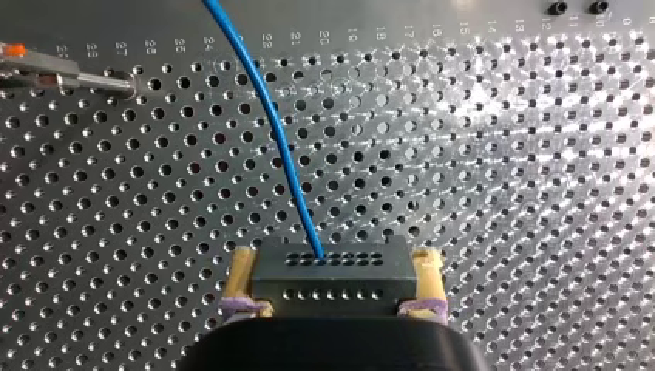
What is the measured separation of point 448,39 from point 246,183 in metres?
0.172

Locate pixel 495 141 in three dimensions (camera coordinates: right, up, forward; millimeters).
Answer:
(119, 41, 335)

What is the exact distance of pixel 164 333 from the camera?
34.6 centimetres

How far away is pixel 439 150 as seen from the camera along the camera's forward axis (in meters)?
0.337

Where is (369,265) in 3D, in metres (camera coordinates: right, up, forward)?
(0.009, -0.015, 0.106)

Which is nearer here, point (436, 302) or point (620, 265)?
point (436, 302)

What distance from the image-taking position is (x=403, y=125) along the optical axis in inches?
12.98

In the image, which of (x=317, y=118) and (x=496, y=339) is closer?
(x=317, y=118)

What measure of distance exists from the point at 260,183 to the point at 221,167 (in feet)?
0.099

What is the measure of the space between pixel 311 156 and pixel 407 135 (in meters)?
0.070

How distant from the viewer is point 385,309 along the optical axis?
0.343 feet

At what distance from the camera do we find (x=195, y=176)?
32.8 cm

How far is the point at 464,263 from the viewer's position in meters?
0.349

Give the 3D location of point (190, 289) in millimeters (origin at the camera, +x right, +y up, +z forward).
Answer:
(-102, -67, 342)

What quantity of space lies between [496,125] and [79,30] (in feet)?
0.955

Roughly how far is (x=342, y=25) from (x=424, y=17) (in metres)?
0.056

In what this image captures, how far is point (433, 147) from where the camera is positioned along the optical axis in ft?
1.094

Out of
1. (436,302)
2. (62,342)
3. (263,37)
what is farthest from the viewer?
(62,342)

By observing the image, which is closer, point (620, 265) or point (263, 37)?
point (263, 37)

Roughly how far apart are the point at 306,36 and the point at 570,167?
0.703 ft

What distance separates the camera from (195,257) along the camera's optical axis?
33.8 centimetres

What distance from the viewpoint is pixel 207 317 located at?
0.346 metres

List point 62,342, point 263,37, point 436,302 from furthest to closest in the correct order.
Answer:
point 62,342, point 263,37, point 436,302
